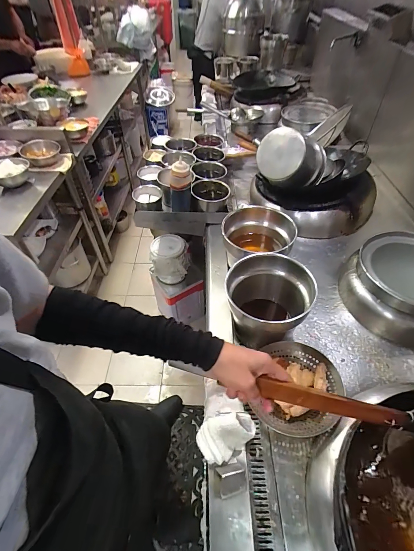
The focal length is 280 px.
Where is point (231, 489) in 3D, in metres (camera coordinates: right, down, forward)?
(0.049, 0.438, 0.576)

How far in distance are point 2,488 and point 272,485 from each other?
2.015 ft

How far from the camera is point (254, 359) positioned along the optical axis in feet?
1.338

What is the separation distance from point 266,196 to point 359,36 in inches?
39.46

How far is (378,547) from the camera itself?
1.524ft

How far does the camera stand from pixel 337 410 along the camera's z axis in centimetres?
46.5

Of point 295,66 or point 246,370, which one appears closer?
point 246,370

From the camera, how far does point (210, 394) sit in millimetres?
720

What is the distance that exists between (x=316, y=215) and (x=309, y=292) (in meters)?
0.450

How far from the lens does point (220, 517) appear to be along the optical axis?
0.550m

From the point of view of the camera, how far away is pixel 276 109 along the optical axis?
5.949 feet

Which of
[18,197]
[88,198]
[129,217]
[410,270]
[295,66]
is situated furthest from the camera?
[129,217]

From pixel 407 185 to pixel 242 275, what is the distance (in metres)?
0.980

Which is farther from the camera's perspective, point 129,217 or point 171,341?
point 129,217

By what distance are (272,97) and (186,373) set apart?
1803 mm

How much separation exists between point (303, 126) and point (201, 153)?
595mm

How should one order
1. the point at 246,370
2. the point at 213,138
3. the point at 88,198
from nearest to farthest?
the point at 246,370 → the point at 213,138 → the point at 88,198

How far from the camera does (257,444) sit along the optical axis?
0.692m

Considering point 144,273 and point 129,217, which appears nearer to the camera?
point 144,273

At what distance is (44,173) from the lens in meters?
1.340

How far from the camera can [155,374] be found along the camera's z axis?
1.550 metres

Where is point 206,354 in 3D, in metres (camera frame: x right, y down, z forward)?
(-0.001, 0.119, 0.428)

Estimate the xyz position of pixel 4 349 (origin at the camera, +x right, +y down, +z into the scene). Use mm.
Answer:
(-170, 62, 237)
